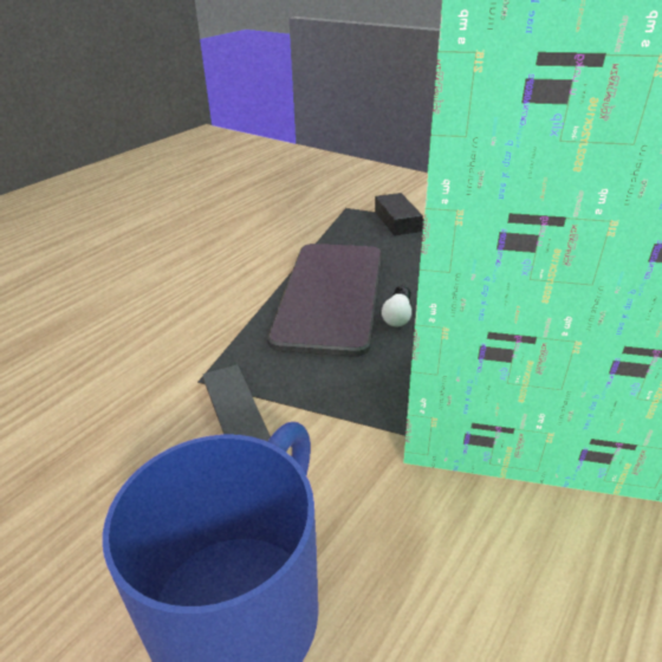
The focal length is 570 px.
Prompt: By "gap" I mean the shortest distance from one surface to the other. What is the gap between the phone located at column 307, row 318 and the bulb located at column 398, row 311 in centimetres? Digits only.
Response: 0.7

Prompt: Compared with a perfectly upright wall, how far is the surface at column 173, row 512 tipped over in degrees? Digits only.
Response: 1

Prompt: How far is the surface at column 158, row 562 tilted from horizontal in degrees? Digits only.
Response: 89

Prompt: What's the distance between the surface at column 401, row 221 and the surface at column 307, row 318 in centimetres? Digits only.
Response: 17.6

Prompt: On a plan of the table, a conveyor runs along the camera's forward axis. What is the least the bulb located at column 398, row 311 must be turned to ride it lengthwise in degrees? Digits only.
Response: 16

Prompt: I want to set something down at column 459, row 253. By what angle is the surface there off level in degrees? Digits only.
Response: 90

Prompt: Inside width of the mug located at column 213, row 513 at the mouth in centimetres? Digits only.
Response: 7.4

